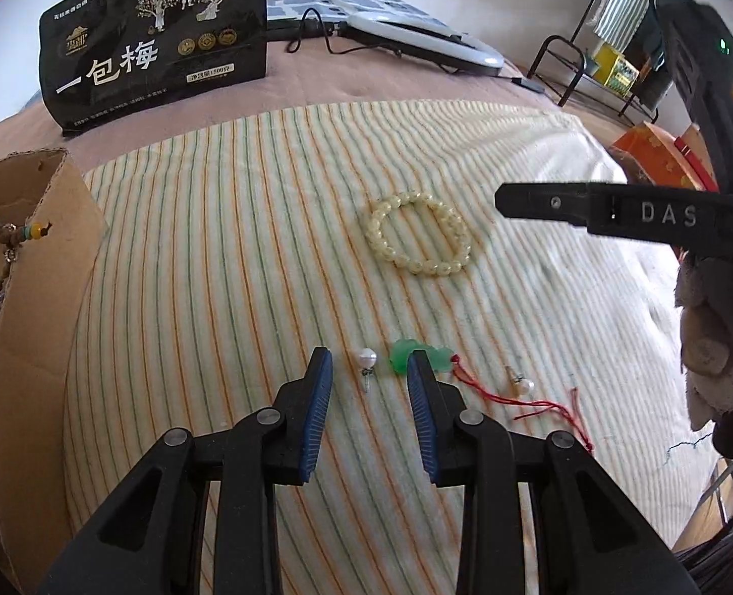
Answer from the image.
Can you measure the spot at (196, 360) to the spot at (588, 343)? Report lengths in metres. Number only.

0.228

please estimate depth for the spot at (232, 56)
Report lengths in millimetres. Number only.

203

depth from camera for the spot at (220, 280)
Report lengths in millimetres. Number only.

141

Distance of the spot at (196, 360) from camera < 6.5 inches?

Yes

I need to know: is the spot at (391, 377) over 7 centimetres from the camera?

Yes

